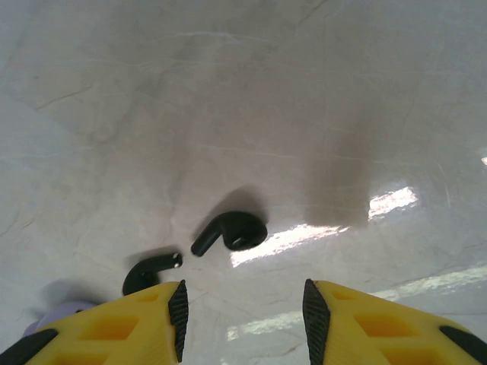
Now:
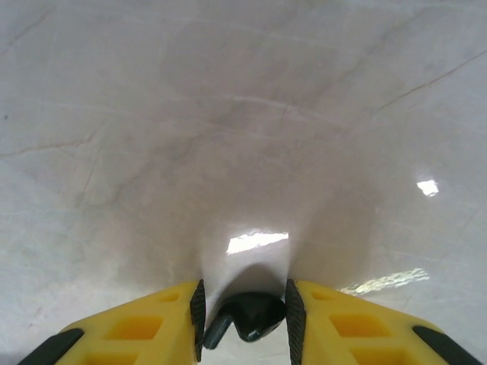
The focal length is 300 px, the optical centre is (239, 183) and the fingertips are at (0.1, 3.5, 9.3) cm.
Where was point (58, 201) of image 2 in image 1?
[78, 141]
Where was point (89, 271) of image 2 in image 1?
[107, 199]
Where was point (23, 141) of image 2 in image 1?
[49, 94]
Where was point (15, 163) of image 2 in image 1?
[45, 112]
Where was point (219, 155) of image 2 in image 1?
[183, 85]
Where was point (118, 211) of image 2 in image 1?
[120, 144]
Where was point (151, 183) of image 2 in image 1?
[139, 117]
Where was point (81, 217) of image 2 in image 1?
[95, 152]
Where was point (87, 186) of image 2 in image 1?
[95, 126]
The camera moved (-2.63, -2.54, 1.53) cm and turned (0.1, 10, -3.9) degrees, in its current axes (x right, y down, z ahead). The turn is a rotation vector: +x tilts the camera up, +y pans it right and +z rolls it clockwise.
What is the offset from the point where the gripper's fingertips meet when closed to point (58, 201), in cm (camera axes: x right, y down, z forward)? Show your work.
Match in image 1: (78, 141)
Lens distortion: small
With the camera's turn undone = (78, 141) rotated by (-0.1, -10, 3.9) degrees = (7, 122)
Parallax in y = 122 − 201 = -79 px
Pixels from centre = 122 − 183 = -61 px
Depth = (focal length × move down − pixels from centre × move ahead) ÷ parallax = (300 × (-2.54) − (-61) × 1.53) ÷ (-79) = (-762 − (-93.33)) ÷ (-79) = -668.67 ÷ (-79) = 8.5 cm
Right of the camera = (x − centre x) × depth ÷ focal length = (58 − 239) × 8.5 ÷ 300 = -5.1 cm
Down from the camera = (y − centre y) × depth ÷ focal length = (201 − 183) × 8.5 ÷ 300 = 0.5 cm
Offset = (right, down, depth) − fingertips = (-5.1, 0.5, 8.5) − (0.1, 3.5, 9.3) = (-5.2, -3.0, -0.8) cm
Would the fingertips close on that exact spot? no
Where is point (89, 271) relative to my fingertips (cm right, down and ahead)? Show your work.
Match in image 1: (107, 199)
Lens distortion: small
With the camera's turn undone = (107, 199) rotated by (-0.1, -10, 3.9) degrees = (38, 189)
Parallax in y = 189 − 271 = -82 px
Pixels from centre = 189 − 183 = 6 px
Depth = (focal length × move down − pixels from centre × move ahead) ÷ parallax = (300 × (-2.54) − 6 × 1.53) ÷ (-82) = (-762 − 9.18) ÷ (-82) = -771.18 ÷ (-82) = 9.4 cm
Right of the camera = (x − centre x) × depth ÷ focal length = (89 − 239) × 9.4 ÷ 300 = -4.7 cm
Down from the camera = (y − centre y) × depth ÷ focal length = (271 − 183) × 9.4 ÷ 300 = 2.8 cm
Offset = (right, down, depth) − fingertips = (-4.7, 2.8, 9.4) − (0.1, 3.5, 9.3) = (-4.8, -0.7, 0.1) cm
Would the fingertips close on that exact spot? maybe
